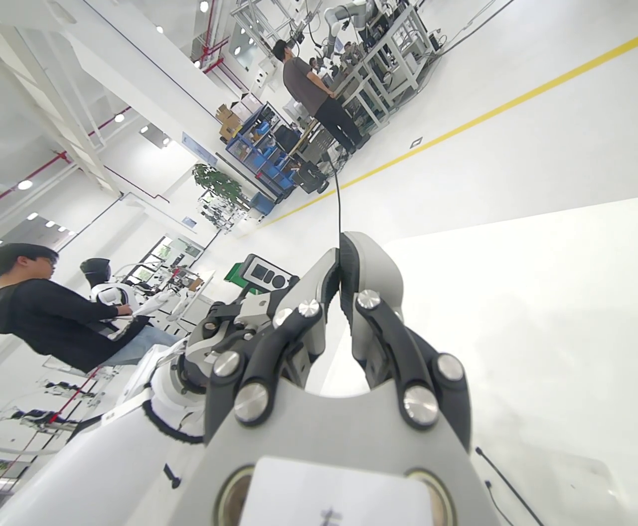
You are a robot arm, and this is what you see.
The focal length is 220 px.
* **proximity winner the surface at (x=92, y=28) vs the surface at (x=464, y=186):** surface at (x=464, y=186)
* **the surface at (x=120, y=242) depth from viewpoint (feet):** 17.9
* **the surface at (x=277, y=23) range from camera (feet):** 12.2
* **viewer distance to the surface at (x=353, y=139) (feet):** 11.5
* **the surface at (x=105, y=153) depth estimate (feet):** 17.9
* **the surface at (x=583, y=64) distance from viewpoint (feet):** 4.7
